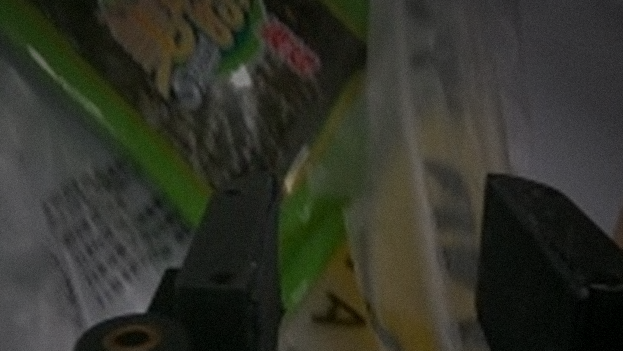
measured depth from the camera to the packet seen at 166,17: 19.7 centimeters
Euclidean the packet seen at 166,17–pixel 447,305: 11.4 centimeters
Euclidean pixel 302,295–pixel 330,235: 2.0 centimeters
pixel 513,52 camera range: 28.5 centimeters
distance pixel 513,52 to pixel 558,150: 4.4 centimeters
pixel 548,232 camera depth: 8.9 centimeters
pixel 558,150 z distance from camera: 28.1 centimeters
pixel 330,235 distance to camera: 19.4 centimeters
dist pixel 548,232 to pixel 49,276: 11.6 centimeters
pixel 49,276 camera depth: 15.8 centimeters
